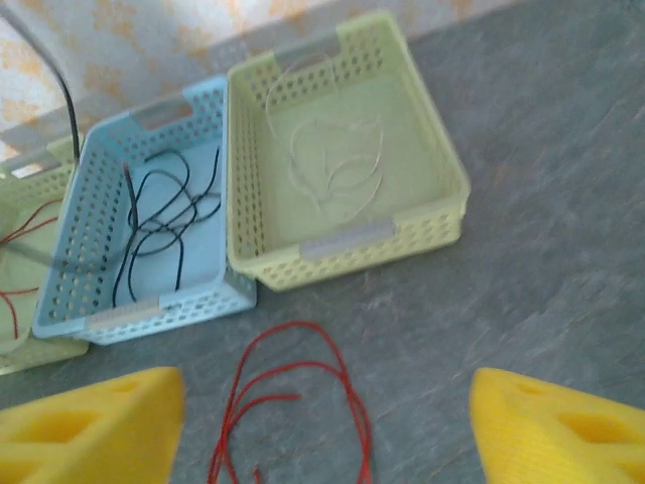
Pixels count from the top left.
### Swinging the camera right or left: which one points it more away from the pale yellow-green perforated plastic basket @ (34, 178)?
Right

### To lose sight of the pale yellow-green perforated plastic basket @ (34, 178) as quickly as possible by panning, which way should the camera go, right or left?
Right

